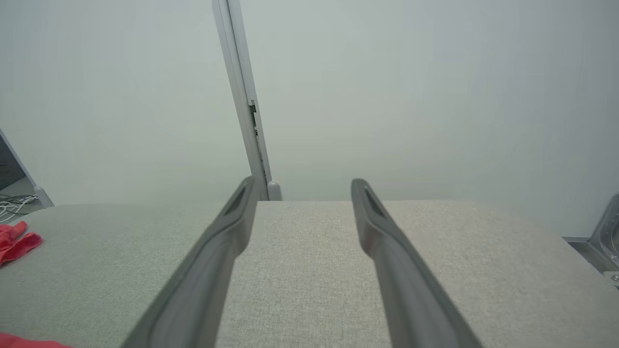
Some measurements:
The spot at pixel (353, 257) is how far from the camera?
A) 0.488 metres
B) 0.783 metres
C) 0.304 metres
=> C
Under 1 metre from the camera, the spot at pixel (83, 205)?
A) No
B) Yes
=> B
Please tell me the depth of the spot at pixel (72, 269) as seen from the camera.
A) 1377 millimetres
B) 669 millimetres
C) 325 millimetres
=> C
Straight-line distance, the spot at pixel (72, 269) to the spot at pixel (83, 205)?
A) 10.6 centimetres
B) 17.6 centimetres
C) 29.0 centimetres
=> C
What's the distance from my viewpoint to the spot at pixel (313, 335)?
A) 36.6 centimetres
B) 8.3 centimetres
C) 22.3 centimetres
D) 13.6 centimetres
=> C
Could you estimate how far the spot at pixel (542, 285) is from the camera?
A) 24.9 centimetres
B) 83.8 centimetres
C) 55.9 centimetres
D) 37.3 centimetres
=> A
